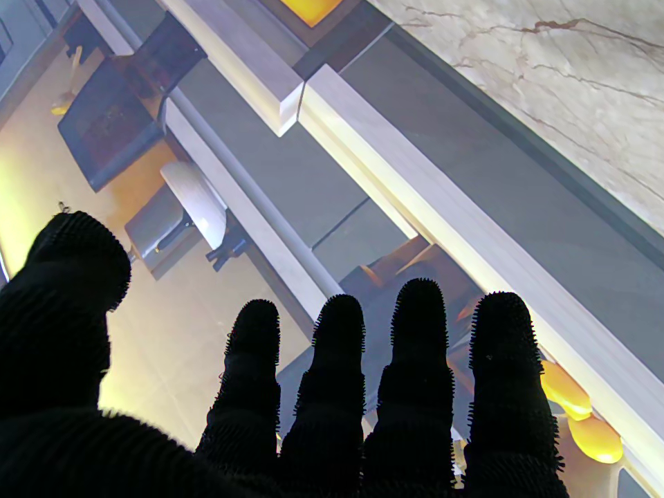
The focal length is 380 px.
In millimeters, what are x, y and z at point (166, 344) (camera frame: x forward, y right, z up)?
(447, -201, -116)

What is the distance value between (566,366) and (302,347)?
24.3 centimetres

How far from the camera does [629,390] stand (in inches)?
12.50

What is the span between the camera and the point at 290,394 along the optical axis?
0.386 meters

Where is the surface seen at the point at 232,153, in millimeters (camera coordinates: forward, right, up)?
(472, -125, 118)

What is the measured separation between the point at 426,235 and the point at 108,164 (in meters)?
0.457

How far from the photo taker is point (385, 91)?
430mm

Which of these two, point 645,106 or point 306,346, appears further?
point 306,346

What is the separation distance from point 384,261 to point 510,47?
20.7 centimetres

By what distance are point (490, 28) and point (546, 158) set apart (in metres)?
0.140

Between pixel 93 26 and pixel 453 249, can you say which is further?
pixel 93 26

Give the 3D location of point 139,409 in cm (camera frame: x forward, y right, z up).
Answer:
(44.2, -23.4, -19.4)

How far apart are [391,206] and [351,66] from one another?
7.08 inches

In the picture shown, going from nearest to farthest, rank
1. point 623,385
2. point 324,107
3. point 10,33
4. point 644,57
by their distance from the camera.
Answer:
point 644,57
point 623,385
point 324,107
point 10,33

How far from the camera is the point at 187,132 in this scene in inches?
19.69

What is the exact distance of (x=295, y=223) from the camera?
0.428 m

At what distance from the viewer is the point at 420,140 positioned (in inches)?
16.05

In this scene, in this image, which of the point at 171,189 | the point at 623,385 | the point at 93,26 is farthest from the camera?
the point at 93,26

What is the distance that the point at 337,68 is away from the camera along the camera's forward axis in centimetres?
45.3

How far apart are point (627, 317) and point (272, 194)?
363 mm

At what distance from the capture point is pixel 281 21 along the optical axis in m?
0.490

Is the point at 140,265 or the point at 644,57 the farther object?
the point at 140,265

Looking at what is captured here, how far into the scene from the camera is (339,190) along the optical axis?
420 mm
